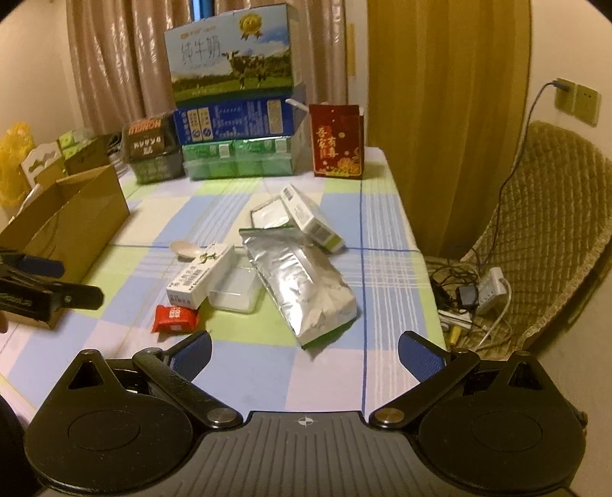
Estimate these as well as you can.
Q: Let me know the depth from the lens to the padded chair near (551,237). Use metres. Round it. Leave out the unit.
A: 0.49
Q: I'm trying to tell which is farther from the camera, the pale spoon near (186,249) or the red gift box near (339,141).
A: red gift box
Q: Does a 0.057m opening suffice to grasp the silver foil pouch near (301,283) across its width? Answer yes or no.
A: No.
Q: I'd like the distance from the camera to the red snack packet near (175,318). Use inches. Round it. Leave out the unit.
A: 12
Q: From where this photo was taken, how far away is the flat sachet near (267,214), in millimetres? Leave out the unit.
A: 445
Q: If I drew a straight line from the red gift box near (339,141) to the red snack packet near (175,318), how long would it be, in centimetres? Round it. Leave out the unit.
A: 44
